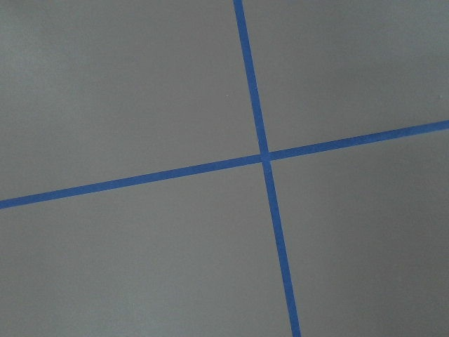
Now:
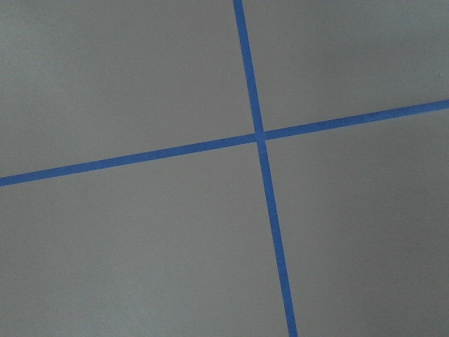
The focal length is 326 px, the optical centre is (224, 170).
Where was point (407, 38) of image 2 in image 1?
[407, 61]
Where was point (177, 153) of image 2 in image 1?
[185, 173]
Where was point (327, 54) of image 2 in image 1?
[330, 78]
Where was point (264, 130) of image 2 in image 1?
[269, 151]
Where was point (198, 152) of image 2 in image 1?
[206, 173]
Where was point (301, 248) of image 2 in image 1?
[306, 265]
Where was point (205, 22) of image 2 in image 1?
[211, 48]
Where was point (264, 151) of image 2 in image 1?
[269, 171]
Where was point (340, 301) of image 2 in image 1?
[345, 317]
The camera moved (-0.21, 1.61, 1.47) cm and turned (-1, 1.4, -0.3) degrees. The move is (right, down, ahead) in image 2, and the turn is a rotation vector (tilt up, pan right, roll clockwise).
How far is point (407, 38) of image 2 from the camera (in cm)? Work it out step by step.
Match in image 1: (407, 61)
Lens distortion: small
Corrected for the turn = (407, 61) rotated by (1, -1.4, 0.3) degrees = (398, 57)
Shift in y = 57 − 38 = 19 px
Pixels from centre = 57 − 170 = -113 px
Depth = (focal length × move down − pixels from centre × move ahead) / shift = (326 × 1.61 − (-113) × 1.47) / 19 = (524.86 − (-166.11)) / 19 = 690.97 / 19 = 36.4 cm
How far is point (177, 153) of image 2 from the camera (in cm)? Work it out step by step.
Match in image 1: (185, 173)
Lens distortion: small
Corrected for the turn = (185, 173) rotated by (1, -1.4, 0.3) degrees = (177, 167)
Shift in y = 167 − 153 = 14 px
Pixels from centre = 167 − 170 = -3 px
Depth = (focal length × move down − pixels from centre × move ahead) / shift = (326 × 1.61 − (-3) × 1.47) / 14 = (524.86 − (-4.41)) / 14 = 529.27 / 14 = 37.8 cm
